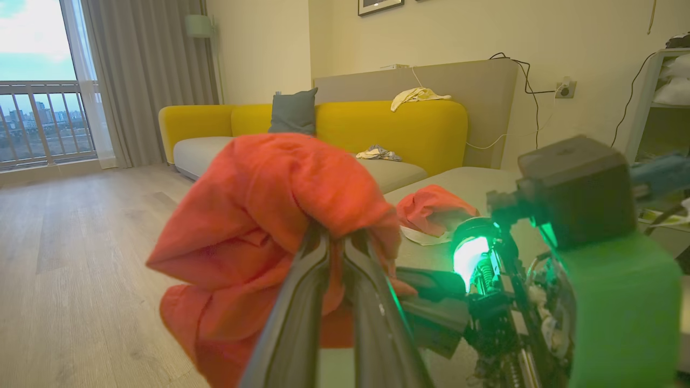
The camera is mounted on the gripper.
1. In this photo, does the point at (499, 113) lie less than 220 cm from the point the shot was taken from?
yes
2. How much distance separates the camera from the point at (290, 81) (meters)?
around 2.532 m
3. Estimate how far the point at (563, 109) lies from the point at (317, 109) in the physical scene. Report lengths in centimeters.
around 152.5 cm
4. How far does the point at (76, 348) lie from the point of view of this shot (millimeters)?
around 717 mm
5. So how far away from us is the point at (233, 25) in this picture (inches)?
around 116.9 in
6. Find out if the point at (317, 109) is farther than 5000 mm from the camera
no
